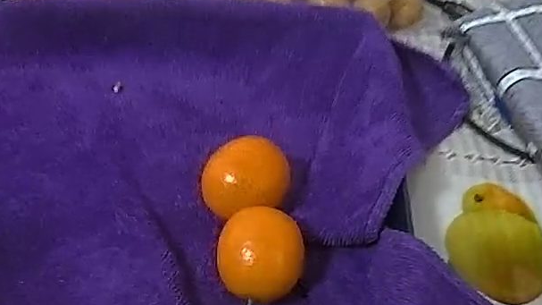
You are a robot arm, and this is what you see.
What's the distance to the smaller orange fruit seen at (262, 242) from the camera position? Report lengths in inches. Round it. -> About 7 inches
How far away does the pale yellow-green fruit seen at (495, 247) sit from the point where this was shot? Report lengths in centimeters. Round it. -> About 22 centimeters
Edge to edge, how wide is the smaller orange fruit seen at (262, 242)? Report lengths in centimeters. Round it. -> About 3 centimeters
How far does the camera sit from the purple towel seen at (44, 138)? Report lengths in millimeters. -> About 247 millimeters
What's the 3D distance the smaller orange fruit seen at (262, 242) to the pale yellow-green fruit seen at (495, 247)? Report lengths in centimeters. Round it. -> About 11 centimeters
